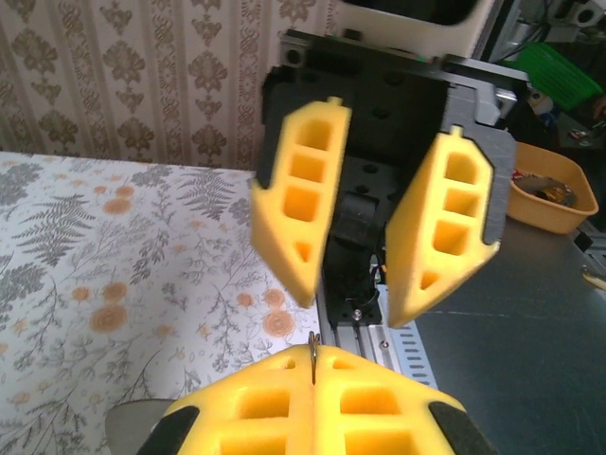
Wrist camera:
- Which way is the silver blade located at column 131, row 421 from the gripper, left or right?
A: right
B: left
- B
- I want to know how far the silver blade located at column 131, row 421 is from the camera.
A: 35.0 cm
B: 21.8 cm
- A
- In the wrist cam, what up/down offset separates the end effector's pointing axis from the silver blade located at column 131, row 421?
A: down by 24.7 cm
B: up by 24.7 cm
- A
